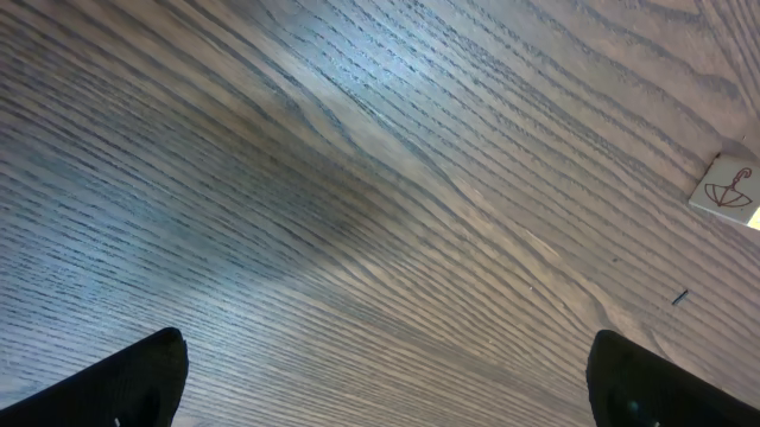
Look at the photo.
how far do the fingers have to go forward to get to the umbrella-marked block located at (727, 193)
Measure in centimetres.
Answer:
Around 11.4 centimeters.
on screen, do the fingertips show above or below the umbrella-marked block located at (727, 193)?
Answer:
Below.
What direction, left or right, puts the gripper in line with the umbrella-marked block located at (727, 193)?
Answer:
Right.
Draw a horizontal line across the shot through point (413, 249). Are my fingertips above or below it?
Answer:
Below.
